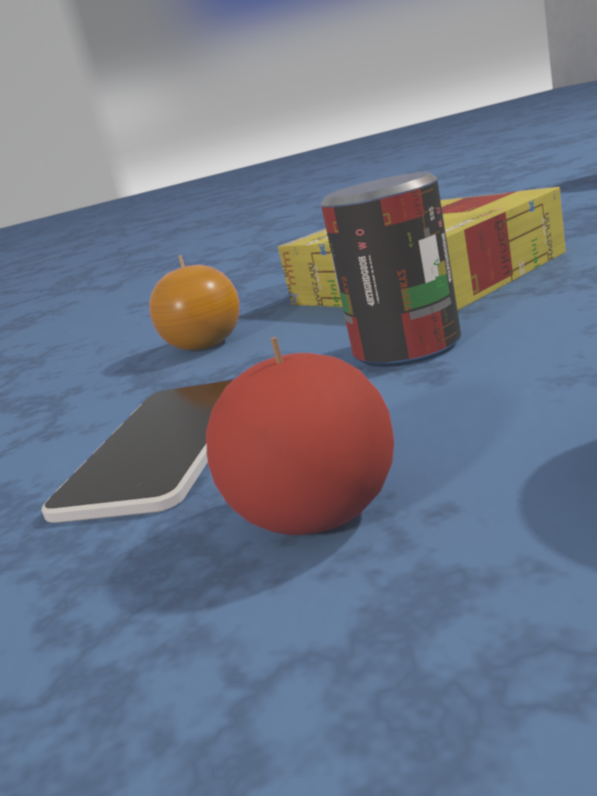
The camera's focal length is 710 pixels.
what depth is the can near (393,269) at
A) 25 cm
B) 43 cm
C) 14 cm
B
What is the distance between the camera and the spot at pixel (387,483)?
A) 17 cm
B) 32 cm
C) 61 cm
B
Determine whether the spot at pixel (390,356) is positioned at a distance of less than 20 cm from the camera.
A) No
B) Yes
A
Distance of the can near (393,269) relative to the phone near (142,459)?
A) 19 cm
B) 9 cm
A
The spot at pixel (591,192) vs the spot at pixel (397,305): how much deeper into the scene is the first?
A) 44 cm
B) 22 cm
C) 89 cm
D) 180 cm
A
Tell me how far into the scene the phone near (142,459) sits, measured from the camera.
A) 39 cm
B) 26 cm
C) 17 cm
D) 58 cm
A
